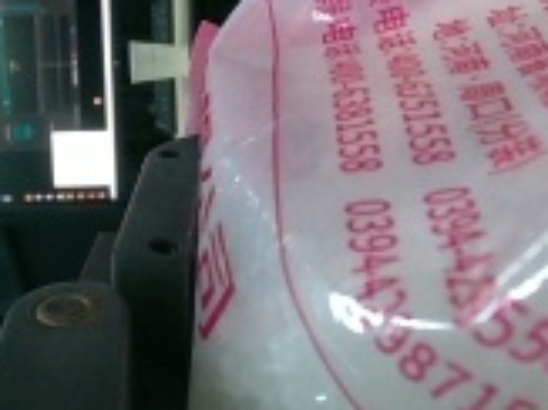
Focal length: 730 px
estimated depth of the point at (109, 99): 75.4 inches
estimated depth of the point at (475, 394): 2.5 inches
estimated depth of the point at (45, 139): 75.5 inches
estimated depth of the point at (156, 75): 59.8 inches
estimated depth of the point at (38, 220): 85.6 inches
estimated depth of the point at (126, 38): 75.1 inches
